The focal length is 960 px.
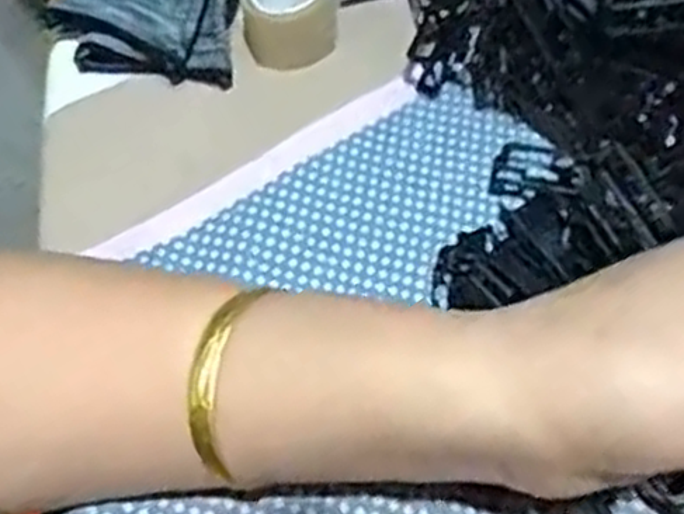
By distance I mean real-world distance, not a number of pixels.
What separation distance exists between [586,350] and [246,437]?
8.8cm

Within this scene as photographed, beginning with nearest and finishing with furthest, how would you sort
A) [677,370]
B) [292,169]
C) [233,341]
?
[677,370] → [233,341] → [292,169]

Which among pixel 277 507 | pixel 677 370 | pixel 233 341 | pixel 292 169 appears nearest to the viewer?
pixel 677 370

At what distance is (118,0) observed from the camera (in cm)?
40.0

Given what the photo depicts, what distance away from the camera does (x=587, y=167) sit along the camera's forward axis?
0.355 metres

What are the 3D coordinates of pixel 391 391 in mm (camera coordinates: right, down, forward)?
(11, 32, 225)

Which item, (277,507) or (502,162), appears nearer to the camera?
(277,507)

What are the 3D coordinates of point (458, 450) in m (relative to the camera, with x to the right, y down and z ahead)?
(0.027, 0.045, 0.224)

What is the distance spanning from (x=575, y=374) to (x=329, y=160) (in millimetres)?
183

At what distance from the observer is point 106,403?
25.7 centimetres

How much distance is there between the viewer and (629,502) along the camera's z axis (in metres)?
0.292

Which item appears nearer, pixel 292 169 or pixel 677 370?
pixel 677 370

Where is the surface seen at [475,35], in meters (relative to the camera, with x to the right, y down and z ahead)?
(0.052, -0.087, 0.390)

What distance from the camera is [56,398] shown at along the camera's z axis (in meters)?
0.257

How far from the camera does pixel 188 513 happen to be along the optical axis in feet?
0.961

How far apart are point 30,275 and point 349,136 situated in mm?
148

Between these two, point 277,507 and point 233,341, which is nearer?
point 233,341

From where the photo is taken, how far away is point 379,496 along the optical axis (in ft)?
0.960

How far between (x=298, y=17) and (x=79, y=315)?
0.170 m

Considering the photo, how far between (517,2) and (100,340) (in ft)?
0.704

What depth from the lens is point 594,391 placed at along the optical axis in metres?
0.206

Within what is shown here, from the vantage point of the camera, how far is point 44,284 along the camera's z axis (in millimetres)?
276

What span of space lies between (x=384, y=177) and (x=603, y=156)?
0.262ft
